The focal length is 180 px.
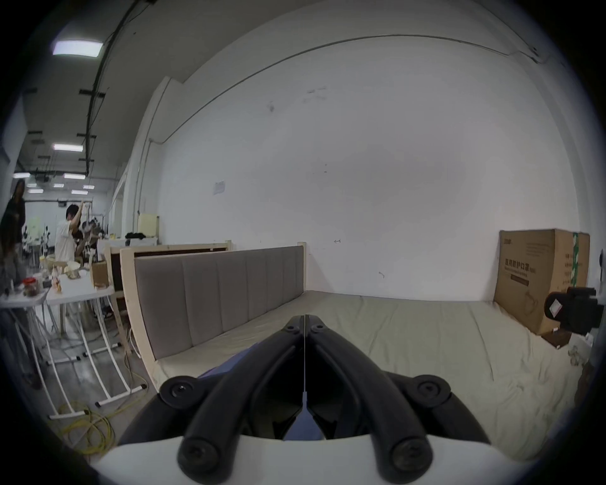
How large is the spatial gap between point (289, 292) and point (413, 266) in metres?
0.873

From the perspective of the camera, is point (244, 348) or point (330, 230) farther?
point (330, 230)

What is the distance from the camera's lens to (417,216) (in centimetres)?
105.9

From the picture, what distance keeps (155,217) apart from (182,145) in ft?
5.065

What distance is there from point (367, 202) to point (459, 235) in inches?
27.99

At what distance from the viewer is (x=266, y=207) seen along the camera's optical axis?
161.2cm

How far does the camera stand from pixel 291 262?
3.966ft

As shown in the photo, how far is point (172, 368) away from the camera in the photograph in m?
0.377

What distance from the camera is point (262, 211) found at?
1.632 metres

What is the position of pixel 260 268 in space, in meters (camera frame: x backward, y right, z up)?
(-0.924, -0.223, -0.133)

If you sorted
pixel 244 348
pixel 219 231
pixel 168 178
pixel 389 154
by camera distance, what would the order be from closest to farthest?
1. pixel 244 348
2. pixel 389 154
3. pixel 219 231
4. pixel 168 178

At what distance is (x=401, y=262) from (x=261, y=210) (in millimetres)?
1261

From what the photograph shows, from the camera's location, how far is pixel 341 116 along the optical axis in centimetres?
125.7

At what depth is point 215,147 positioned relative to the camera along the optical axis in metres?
2.010

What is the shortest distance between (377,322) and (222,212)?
1.868 m

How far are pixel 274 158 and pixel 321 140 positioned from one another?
487mm

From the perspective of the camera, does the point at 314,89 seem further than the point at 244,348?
Yes

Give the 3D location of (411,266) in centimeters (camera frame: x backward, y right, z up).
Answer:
(-108.6, 74.5, -15.6)

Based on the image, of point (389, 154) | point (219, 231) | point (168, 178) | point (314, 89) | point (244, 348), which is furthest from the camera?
point (168, 178)

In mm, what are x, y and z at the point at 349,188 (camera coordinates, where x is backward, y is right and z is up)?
(-1271, 343, 405)

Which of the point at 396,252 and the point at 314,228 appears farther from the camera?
the point at 314,228

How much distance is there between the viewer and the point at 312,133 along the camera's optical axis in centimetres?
138.2

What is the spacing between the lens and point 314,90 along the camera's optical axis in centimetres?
135.6
